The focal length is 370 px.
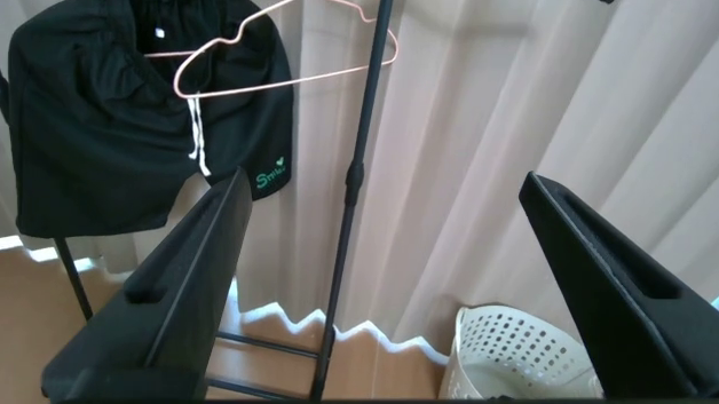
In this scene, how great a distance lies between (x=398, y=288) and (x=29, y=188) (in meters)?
0.95

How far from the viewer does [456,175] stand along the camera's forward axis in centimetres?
89.0

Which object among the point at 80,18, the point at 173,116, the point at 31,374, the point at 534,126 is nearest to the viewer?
the point at 80,18

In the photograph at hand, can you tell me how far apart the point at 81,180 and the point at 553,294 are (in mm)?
1221

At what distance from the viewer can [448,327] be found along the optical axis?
4.204 ft

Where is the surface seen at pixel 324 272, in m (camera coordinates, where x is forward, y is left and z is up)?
(1.235, 0.118, -0.241)

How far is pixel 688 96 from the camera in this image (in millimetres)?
700

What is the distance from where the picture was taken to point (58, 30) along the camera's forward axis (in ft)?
1.61

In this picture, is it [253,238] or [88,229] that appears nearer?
[88,229]

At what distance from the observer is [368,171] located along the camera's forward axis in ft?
2.95

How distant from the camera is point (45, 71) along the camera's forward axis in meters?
0.50

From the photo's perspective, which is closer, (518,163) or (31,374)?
(518,163)

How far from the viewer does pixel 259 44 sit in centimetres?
71.1

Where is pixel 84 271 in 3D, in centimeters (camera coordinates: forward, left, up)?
(141.1, 107.9, -27.4)

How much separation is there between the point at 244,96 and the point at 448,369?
974 millimetres

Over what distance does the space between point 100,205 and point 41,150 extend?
130 millimetres

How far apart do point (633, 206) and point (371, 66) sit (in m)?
0.75

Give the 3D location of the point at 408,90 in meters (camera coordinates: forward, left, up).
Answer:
(0.767, -0.102, 0.232)

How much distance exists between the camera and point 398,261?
44.63 inches

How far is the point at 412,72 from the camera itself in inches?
29.21

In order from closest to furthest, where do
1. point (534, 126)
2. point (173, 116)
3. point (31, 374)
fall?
point (173, 116) < point (534, 126) < point (31, 374)

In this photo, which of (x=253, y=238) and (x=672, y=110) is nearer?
(x=672, y=110)

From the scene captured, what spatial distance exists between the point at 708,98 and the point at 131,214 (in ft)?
3.76
